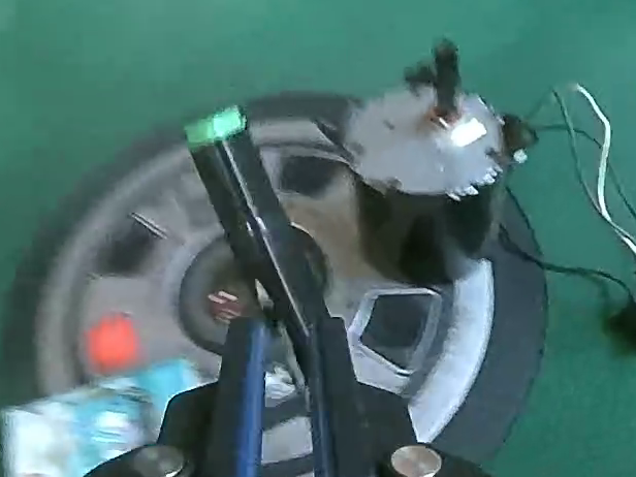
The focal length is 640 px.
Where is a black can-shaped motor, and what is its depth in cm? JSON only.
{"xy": [430, 152], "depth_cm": 22.4}
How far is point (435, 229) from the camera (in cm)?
22.7
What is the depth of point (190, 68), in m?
0.380
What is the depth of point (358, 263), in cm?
26.4
